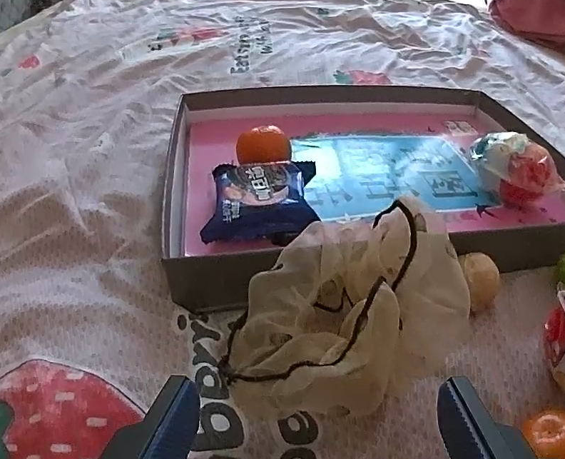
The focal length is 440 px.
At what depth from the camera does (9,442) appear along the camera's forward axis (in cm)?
15.2

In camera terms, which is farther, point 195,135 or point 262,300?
point 195,135

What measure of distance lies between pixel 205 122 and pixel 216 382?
27.4cm

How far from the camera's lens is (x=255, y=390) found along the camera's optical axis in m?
0.16

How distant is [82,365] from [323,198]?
0.19 metres

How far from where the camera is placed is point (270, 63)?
1.704 feet

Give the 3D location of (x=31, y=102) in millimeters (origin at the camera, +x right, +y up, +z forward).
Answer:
(-282, 146, 421)

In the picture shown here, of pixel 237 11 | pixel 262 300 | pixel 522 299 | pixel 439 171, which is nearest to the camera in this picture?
pixel 262 300

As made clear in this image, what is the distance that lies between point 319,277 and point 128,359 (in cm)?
9.6

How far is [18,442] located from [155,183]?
8.07 inches

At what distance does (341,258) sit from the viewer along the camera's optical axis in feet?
0.61

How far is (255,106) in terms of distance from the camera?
15.62 inches

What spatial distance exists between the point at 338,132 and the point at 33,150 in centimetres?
27.1

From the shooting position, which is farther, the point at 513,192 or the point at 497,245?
the point at 513,192

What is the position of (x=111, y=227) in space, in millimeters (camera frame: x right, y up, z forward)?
(-113, 3, 276)

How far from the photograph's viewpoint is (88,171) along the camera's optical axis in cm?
31.5

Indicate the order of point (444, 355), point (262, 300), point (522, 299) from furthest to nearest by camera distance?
point (522, 299) > point (262, 300) > point (444, 355)

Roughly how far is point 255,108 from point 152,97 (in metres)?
0.12

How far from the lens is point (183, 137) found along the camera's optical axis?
0.35 m

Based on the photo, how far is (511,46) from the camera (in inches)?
26.25

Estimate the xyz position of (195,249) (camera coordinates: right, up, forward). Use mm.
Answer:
(-51, -11, 255)

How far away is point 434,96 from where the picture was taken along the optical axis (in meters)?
0.41
